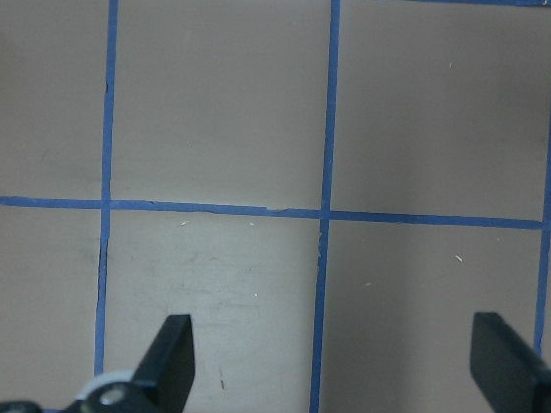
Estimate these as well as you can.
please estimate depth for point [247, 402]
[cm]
The depth is 51.0 centimeters.
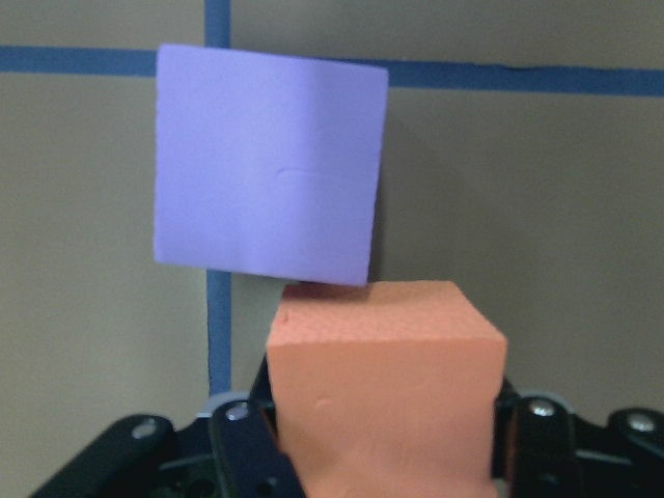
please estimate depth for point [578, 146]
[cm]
The depth is 18.5 centimeters.
